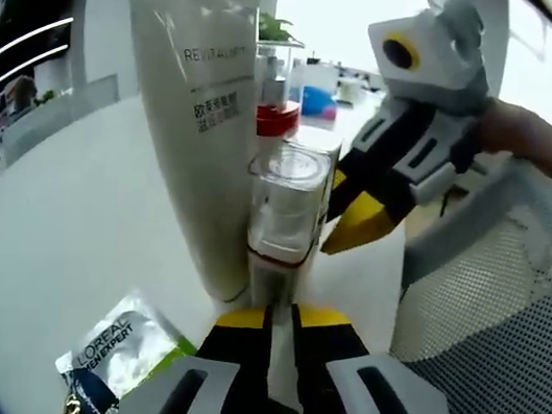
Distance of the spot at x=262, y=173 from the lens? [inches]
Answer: The spot at x=262, y=173 sits about 3.3 in away.
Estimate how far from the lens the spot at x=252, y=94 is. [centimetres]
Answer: Around 7.7 cm.
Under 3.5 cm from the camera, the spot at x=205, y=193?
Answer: No.
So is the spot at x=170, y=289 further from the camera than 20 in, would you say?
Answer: No.
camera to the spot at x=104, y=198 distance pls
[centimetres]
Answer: Around 23.8 cm.
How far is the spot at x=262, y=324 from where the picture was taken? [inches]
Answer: The spot at x=262, y=324 sits about 3.4 in away.
